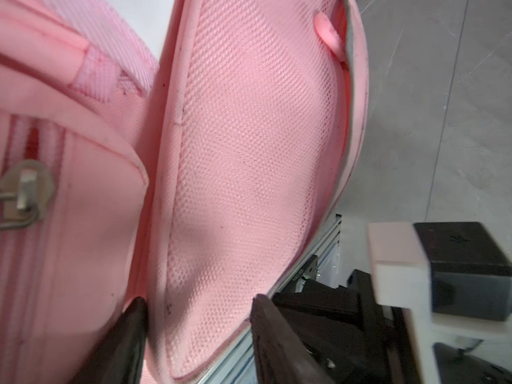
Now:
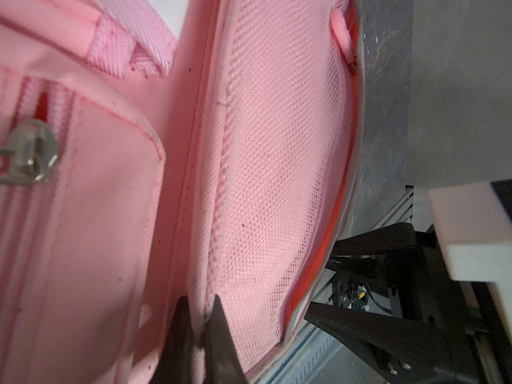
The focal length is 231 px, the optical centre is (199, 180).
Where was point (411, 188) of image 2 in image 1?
[340, 216]
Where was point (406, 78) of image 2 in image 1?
hidden
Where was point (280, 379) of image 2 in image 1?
out of view
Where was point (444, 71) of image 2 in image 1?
[369, 122]
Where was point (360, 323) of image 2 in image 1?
moved
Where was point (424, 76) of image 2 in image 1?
hidden
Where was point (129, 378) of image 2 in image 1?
out of view
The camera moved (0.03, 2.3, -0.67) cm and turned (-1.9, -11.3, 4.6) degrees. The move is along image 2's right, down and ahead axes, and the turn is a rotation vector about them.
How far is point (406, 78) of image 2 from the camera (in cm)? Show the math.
In image 1: hidden, so can't triangulate
Estimated depth ≈ 49.3 cm
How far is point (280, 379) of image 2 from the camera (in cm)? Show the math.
In image 1: out of view, so can't triangulate
Estimated depth ≈ 31.6 cm
